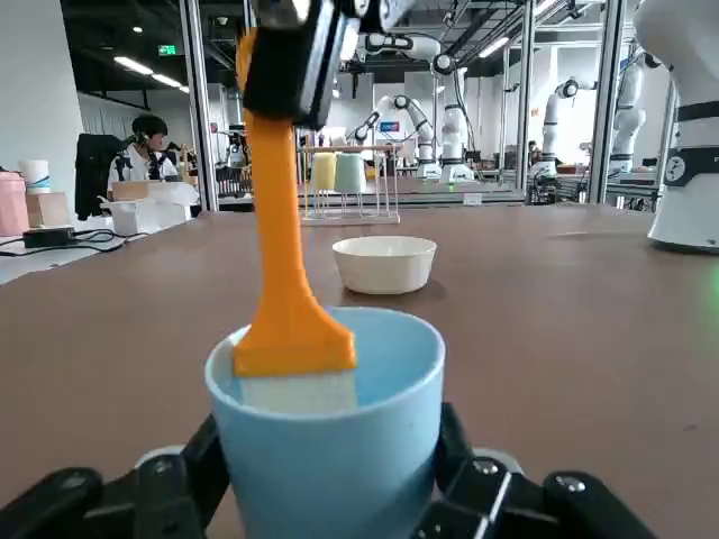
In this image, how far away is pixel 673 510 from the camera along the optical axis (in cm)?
17.5

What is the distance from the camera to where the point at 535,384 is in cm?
27.5

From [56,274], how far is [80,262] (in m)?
0.086

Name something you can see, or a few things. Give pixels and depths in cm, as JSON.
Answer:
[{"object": "brush", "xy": [289, 270], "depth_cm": 11.9}, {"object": "light-blue cup", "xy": [330, 450], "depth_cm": 10.2}]

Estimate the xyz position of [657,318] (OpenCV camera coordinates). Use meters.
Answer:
(0.259, 0.037, 0.378)

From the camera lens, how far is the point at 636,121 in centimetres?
237.7

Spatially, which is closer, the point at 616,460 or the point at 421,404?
the point at 421,404

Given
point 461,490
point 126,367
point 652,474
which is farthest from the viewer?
point 126,367

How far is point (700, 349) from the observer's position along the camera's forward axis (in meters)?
0.316

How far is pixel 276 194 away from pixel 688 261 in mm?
650

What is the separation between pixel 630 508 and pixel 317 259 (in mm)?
524

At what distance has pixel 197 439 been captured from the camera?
4.77 inches

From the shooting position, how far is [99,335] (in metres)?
0.379

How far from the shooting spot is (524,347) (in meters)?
0.330

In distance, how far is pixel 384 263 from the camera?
45.4 cm

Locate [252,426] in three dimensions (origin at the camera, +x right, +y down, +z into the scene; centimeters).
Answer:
(-2.6, 3.6, 10.4)

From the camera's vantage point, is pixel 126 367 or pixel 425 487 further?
pixel 126 367

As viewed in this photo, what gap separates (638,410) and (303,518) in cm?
21.8
